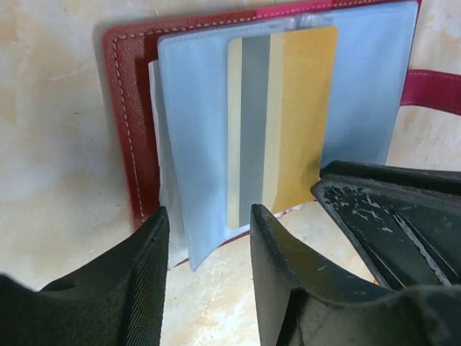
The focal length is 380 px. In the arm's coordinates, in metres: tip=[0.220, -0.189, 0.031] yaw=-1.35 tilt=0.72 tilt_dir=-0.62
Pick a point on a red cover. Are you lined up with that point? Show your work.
Red cover: at (434, 89)
Going straight down, the gripper lands at: (199, 203)
Offset right in the image ≈ 0.134 m
Offset up in the image ≈ 0.035 m
Image right, in the arm's axes = (cos(yaw), sin(yaw)) = (cos(-1.35), sin(-1.35)) = (0.219, -0.976)
Image up, in the arm's axes = (-sin(yaw), cos(yaw)) = (0.976, 0.219)
Move = offset right × image right + offset up × image up = 0.134 × (0.219, -0.976) + 0.035 × (0.976, 0.219) = (0.064, -0.123) m
New position = tip + move = (0.220, -0.189) + (0.064, -0.123) = (0.284, -0.312) m
Distance to move = √(0.064² + (-0.123)²) = 0.139 m
Lined up (within 0.02 m)? 0.139 ≥ 0.02, so no
